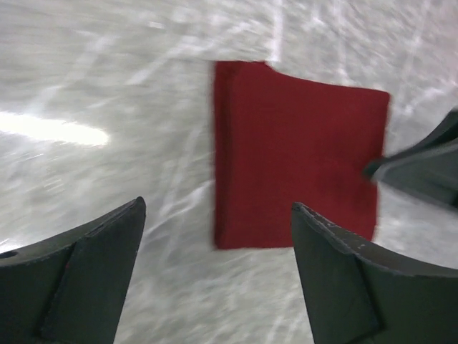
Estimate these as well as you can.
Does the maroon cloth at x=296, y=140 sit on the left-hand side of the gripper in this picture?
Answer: no
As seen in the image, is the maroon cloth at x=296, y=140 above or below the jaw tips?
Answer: above
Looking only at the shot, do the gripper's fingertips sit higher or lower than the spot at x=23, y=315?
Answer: higher
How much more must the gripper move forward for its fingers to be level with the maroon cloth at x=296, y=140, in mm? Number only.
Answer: 171
